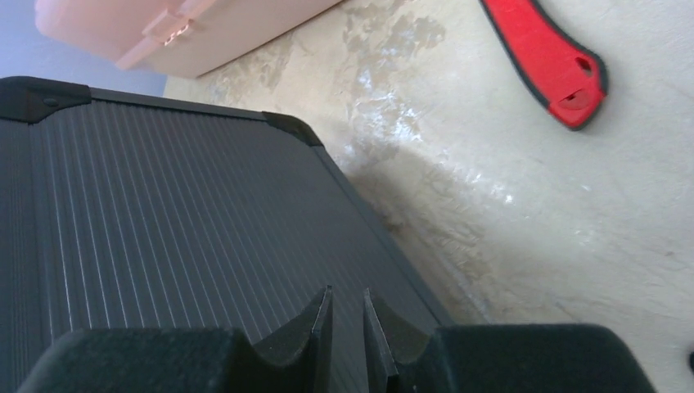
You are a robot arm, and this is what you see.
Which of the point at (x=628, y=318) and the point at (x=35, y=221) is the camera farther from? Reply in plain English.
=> The more distant is the point at (x=628, y=318).
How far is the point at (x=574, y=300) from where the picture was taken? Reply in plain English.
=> 0.223 m from the camera.
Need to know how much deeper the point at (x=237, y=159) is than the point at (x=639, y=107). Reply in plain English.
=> 0.056 m more distance.
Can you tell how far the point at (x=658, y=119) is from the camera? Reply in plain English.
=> Roughly 0.201 m.
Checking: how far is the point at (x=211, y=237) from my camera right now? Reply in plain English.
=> 0.201 m, roughly.
